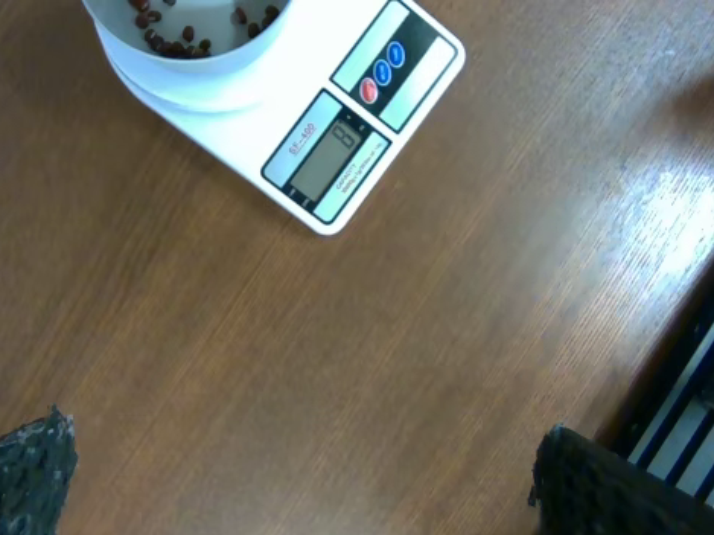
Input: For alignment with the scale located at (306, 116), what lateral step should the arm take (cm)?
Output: left: 0.4
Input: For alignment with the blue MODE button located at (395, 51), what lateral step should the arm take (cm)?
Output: right: 5.2
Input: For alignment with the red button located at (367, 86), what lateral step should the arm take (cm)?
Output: right: 3.4
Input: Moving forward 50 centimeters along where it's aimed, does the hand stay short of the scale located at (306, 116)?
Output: no
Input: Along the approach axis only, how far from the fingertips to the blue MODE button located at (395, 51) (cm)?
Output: 27.1
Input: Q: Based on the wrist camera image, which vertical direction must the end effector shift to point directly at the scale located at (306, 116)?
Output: up
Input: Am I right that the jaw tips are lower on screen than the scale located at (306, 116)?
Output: yes
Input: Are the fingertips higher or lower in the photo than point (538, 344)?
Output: lower
